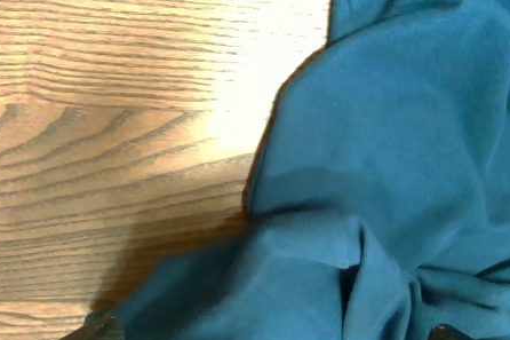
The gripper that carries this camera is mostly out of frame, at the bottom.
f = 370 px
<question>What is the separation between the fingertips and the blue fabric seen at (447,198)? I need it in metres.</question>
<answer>0.205 m</answer>
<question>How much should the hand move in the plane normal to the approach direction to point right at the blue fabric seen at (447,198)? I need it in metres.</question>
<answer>right 0.119 m, down 0.036 m</answer>
